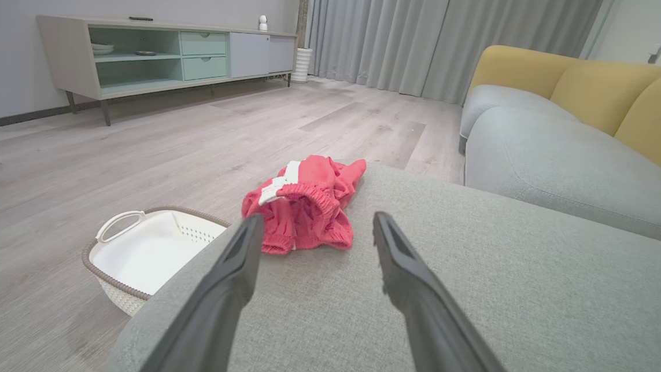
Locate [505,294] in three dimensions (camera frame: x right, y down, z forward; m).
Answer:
(0.164, 0.102, 0.266)

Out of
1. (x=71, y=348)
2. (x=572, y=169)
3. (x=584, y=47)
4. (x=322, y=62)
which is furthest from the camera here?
(x=322, y=62)

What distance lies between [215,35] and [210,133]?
2.803 feet

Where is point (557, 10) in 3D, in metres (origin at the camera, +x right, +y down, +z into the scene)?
(2.323, -1.806, 2.941)

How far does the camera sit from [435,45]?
3459 mm

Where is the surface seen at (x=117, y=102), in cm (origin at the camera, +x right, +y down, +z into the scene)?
(-144.8, -56.9, 183.3)

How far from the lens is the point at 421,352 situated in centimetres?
6.6

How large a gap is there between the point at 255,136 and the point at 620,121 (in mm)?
1845

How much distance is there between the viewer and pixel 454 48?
11.162 feet

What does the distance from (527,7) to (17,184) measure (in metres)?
4.253

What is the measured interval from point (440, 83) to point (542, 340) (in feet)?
12.573

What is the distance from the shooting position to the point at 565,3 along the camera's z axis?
2894 mm

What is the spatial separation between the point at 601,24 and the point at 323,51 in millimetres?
2968

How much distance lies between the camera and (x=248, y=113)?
2.019 metres

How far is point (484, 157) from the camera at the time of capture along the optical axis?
3.286 feet

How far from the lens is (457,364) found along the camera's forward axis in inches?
2.13

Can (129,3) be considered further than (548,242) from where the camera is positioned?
Yes

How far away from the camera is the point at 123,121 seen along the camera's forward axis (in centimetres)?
155.7

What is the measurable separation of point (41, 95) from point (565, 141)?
2422mm

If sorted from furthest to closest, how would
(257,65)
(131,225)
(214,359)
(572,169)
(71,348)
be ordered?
1. (257,65)
2. (572,169)
3. (131,225)
4. (71,348)
5. (214,359)

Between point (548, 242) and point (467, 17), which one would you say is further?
point (467, 17)

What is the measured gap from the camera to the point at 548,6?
9.694ft
